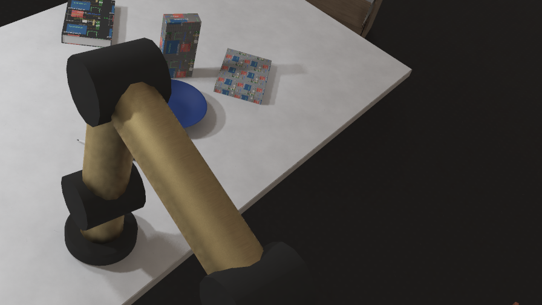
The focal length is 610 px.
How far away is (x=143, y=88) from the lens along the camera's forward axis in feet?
2.842

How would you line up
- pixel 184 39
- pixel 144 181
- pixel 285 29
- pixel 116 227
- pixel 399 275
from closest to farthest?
1. pixel 116 227
2. pixel 144 181
3. pixel 184 39
4. pixel 285 29
5. pixel 399 275

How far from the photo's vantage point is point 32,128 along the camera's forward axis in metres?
1.376

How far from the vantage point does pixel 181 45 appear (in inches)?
60.22

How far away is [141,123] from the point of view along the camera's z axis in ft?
2.768

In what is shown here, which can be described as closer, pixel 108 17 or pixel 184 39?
pixel 184 39

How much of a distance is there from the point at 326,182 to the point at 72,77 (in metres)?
1.831

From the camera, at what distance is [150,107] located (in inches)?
33.64

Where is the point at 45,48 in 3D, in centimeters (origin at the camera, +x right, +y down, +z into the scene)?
(-58.1, -26.8, 156.6)

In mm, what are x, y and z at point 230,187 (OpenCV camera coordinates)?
(-93, 81, 1391)

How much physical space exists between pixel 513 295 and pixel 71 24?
1941 millimetres

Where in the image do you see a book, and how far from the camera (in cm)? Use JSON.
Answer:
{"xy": [89, 23], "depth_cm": 163.1}

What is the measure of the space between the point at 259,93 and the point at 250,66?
110mm

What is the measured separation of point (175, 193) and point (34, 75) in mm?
842

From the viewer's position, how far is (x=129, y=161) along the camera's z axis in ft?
3.358

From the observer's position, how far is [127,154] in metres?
0.999

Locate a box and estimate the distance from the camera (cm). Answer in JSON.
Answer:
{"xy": [243, 76], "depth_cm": 163.7}

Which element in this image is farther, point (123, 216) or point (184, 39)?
point (184, 39)

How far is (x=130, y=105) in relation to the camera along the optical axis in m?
0.851
